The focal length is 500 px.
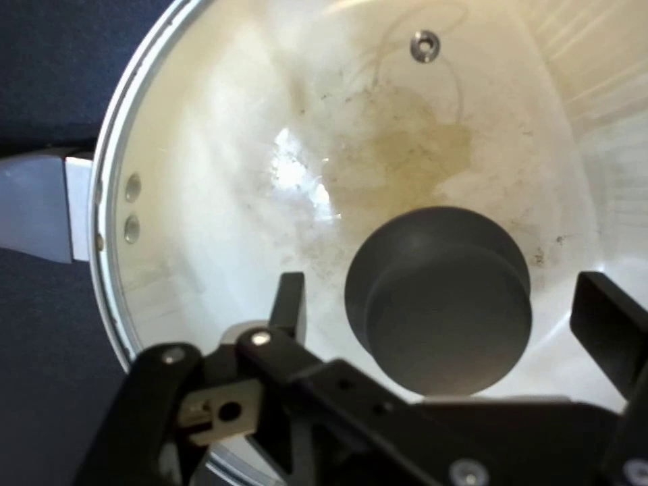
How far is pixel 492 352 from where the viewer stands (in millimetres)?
153

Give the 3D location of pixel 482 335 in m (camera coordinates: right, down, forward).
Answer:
(0.049, 0.029, 0.152)

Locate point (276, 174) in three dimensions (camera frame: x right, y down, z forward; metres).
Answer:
(-0.025, -0.036, 0.259)

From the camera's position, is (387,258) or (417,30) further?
(417,30)

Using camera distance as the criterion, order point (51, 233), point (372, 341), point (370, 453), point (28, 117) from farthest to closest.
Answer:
point (28, 117) > point (51, 233) > point (372, 341) > point (370, 453)

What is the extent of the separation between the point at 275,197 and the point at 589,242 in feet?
0.555

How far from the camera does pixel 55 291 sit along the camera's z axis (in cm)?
29.6

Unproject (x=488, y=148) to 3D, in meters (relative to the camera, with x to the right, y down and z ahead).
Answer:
(0.084, -0.048, 0.248)

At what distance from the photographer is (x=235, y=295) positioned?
276mm

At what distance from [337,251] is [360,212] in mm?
25

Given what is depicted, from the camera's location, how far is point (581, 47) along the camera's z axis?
228 millimetres

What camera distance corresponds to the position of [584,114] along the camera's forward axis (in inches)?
9.36

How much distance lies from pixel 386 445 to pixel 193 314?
7.89 inches

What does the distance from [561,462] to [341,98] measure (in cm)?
20.1

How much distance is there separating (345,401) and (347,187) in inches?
7.17

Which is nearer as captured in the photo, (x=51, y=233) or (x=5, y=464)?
(x=51, y=233)

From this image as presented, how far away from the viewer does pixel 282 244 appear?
0.271 metres

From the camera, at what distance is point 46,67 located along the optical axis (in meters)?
0.255

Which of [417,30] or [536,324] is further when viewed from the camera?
[536,324]

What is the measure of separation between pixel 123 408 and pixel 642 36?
9.59 inches

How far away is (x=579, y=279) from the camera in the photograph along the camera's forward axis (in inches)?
6.08

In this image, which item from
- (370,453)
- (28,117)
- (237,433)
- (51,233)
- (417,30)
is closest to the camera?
(370,453)

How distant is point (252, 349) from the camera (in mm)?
111
